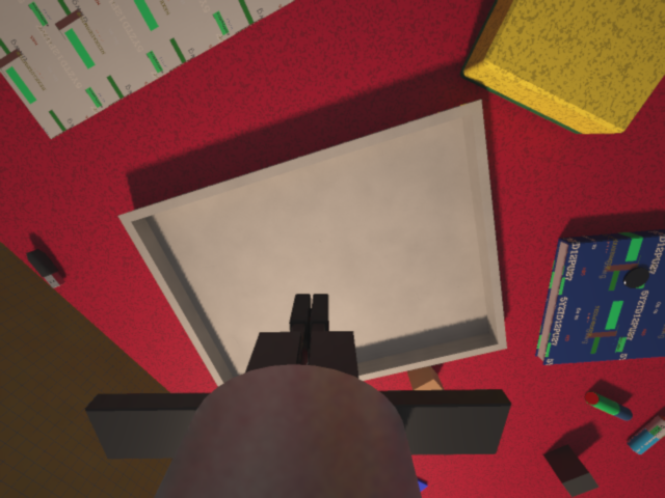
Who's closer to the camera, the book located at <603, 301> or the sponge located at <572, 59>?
the sponge
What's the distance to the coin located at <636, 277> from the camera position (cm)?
24.9 centimeters
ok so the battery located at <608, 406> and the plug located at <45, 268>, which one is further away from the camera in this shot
the battery
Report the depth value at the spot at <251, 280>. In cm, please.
26.5 centimeters
